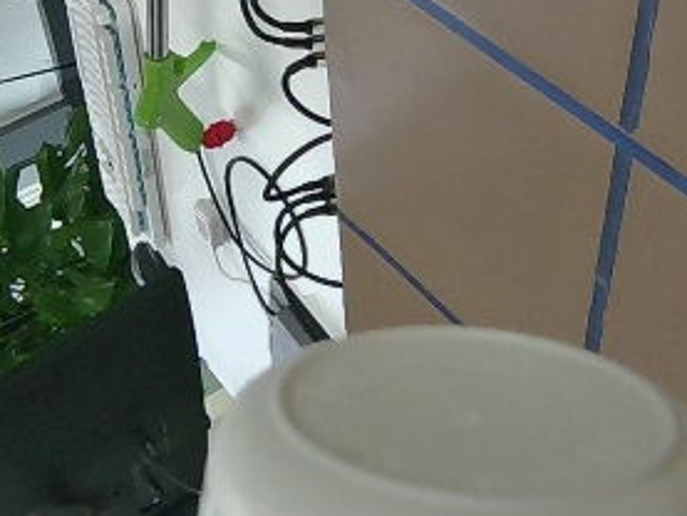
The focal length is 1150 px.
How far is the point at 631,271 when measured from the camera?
575 mm

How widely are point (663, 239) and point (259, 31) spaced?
0.359 metres

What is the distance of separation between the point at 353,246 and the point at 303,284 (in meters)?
0.336

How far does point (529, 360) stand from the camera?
0.505 feet

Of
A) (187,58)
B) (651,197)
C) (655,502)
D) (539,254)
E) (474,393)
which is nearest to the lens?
(655,502)

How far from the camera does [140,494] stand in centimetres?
120.1

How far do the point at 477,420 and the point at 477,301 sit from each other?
0.589m

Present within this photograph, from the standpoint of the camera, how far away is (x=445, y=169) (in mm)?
677

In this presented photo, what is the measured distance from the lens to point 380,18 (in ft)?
2.138

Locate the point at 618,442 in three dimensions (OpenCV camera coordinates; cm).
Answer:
(3.2, 2.1, 13.8)

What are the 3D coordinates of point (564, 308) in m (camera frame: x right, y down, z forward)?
(0.121, 0.027, 0.647)

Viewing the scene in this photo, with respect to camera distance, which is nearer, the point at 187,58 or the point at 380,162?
the point at 380,162

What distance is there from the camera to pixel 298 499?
0.129 meters

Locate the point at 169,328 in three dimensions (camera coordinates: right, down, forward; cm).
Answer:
(-15.8, 6.4, 106.0)

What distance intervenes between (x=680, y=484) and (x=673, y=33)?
1.212 feet

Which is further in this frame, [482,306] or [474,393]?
[482,306]

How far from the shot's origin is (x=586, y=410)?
14.4 cm

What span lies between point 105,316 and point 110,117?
0.442 m

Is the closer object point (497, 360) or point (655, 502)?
point (655, 502)

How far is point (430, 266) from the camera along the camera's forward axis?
76.1cm

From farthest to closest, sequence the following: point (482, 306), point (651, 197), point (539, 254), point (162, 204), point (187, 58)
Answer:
point (162, 204), point (187, 58), point (482, 306), point (539, 254), point (651, 197)

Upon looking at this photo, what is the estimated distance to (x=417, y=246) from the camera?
76.0cm

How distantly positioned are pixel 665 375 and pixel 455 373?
472 millimetres
